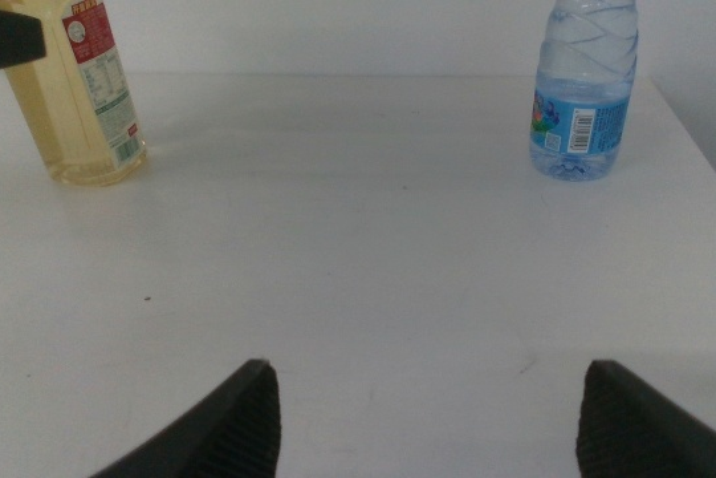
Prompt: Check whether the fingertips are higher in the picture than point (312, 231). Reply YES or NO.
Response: NO

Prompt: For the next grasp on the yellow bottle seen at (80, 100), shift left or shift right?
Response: left

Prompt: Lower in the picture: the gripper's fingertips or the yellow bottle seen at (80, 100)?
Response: the gripper's fingertips

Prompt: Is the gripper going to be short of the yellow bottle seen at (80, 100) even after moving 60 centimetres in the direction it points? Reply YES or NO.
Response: NO

